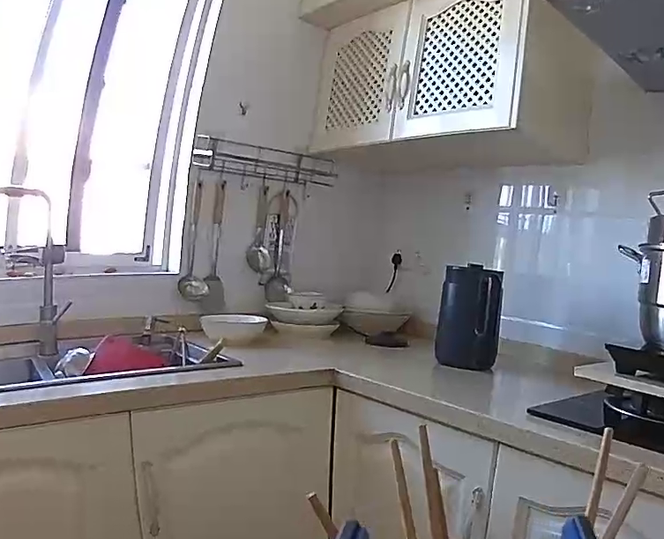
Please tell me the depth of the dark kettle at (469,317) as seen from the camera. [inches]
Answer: I'd say 44.8 inches.
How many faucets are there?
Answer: One
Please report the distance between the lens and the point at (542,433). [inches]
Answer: It's 27.4 inches away.
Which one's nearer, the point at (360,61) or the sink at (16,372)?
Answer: Closer: the sink at (16,372)
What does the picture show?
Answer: A kitchen corner with a sink under a window, bowls and a dark kettle on the counter, hanging utensils, cream cabinets and a pot on a stove.
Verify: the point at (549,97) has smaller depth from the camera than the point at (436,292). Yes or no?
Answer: Yes.
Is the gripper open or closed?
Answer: Open
